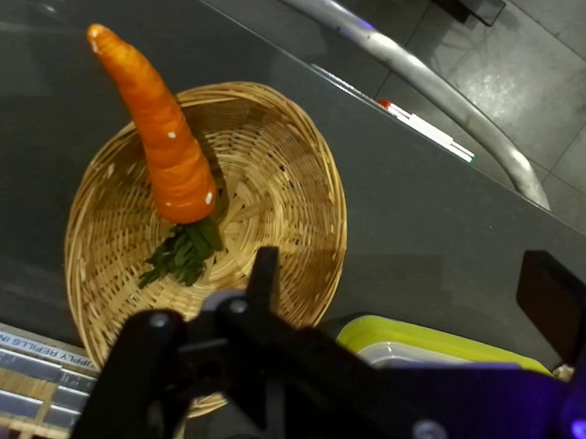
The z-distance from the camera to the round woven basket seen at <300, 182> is 32.0 cm.
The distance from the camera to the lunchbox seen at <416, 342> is 35.8 cm.
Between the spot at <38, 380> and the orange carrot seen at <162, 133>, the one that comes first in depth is the orange carrot seen at <162, 133>.
